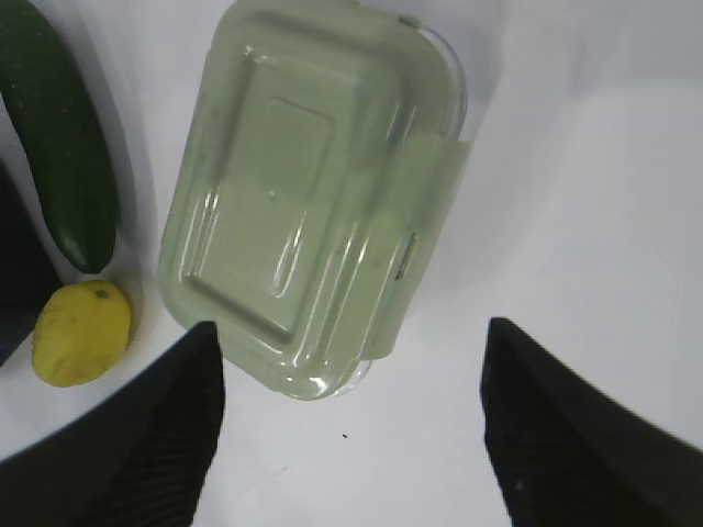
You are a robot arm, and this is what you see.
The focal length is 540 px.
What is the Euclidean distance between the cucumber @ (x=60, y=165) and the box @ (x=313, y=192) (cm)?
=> ~17.7 cm.
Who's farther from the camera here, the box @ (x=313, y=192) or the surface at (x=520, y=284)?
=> The surface at (x=520, y=284).
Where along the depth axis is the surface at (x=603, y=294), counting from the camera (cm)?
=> ~19.9 cm.
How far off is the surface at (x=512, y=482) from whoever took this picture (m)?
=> ~0.103 m.
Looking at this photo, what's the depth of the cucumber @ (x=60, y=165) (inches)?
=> ~11.3 in.
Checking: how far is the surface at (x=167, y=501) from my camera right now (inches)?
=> ~3.5 in.
